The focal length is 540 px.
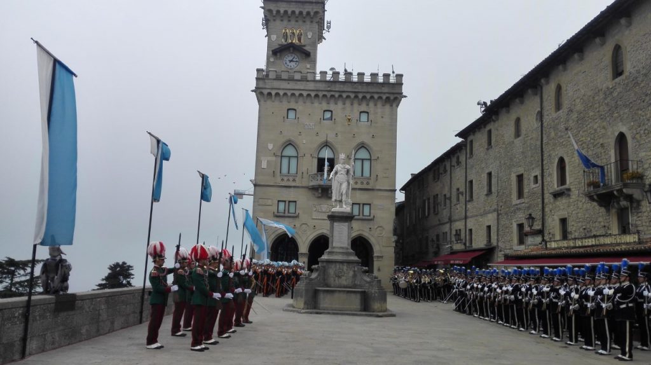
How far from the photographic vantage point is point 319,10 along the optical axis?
164 feet

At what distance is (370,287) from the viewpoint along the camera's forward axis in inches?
829

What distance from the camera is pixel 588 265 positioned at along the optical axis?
15.2m

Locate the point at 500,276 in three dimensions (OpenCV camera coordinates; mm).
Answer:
(6621, 3582, 20578)

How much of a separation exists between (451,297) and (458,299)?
745 centimetres

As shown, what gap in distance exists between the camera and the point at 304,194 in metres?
44.7

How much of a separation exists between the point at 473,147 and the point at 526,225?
1123 centimetres

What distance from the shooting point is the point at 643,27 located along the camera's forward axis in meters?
20.1

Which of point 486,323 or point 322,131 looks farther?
point 322,131

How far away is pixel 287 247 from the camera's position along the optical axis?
48.4 m

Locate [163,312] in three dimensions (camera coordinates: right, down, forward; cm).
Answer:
(-328, 263, 1095)

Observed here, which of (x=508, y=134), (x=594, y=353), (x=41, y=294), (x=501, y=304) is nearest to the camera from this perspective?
(x=41, y=294)

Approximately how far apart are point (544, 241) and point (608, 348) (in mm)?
13976

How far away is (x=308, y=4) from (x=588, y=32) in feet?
102

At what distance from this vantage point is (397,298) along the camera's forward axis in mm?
35875

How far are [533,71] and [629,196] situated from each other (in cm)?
1051

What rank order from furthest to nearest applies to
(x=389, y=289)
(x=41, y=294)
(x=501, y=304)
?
(x=389, y=289)
(x=501, y=304)
(x=41, y=294)

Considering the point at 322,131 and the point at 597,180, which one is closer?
the point at 597,180

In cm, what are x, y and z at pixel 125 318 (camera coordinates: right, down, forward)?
(-526, 359, 1427)

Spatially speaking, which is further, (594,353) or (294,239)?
(294,239)

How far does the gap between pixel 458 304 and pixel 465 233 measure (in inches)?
606

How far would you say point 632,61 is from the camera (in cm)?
2067

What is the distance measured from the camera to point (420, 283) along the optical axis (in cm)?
3325
